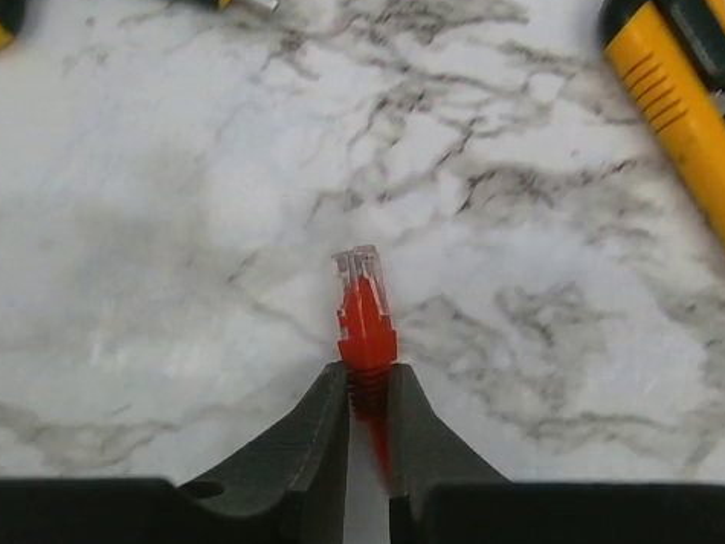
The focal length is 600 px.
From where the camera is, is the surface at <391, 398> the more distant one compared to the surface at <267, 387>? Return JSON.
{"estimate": false}
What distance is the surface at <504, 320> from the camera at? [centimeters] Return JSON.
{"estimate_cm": 16.0}
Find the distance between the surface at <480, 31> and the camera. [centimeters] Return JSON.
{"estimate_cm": 17.1}
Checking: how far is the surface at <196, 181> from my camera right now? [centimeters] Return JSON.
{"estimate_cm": 16.3}
